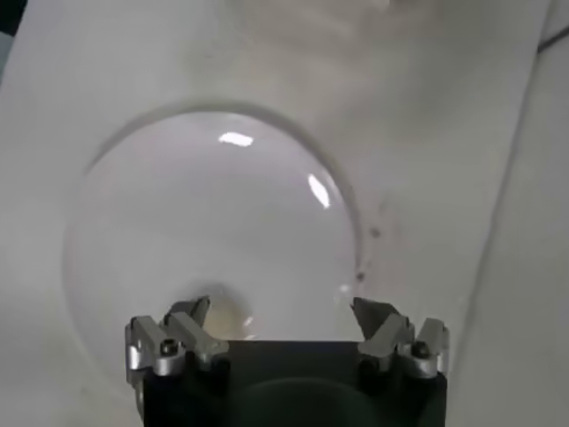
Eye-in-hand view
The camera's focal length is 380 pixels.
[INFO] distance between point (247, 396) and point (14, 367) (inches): 14.8
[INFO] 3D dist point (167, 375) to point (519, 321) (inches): 19.3
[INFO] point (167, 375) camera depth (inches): 5.5
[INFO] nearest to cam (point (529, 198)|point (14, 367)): point (14, 367)
